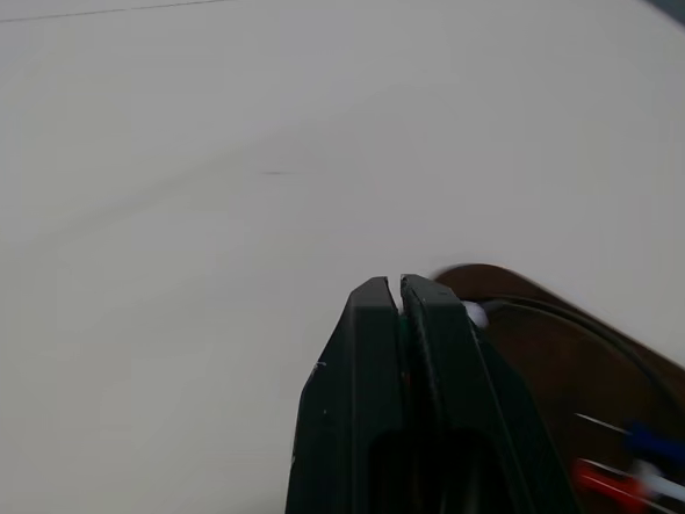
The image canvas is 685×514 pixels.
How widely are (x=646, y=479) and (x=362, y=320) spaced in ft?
0.412

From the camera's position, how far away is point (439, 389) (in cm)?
6.2

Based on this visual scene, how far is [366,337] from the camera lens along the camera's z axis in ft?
0.228

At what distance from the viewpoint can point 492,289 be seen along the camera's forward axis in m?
0.170

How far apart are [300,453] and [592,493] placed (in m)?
0.124

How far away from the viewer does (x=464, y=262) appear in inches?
6.95

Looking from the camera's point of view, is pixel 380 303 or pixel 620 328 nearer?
pixel 380 303

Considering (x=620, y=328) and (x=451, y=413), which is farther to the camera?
(x=620, y=328)

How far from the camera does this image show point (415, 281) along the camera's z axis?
0.088m

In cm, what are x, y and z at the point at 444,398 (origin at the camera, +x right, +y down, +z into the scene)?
(1.4, 1.9, 6.1)

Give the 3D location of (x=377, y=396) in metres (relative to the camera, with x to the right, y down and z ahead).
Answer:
(0.005, 0.019, 0.061)

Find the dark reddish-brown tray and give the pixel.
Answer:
(563, 367)

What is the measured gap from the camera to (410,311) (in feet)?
0.263

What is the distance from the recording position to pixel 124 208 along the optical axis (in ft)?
0.624

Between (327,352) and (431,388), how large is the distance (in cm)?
1.7

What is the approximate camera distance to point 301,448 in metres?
0.058
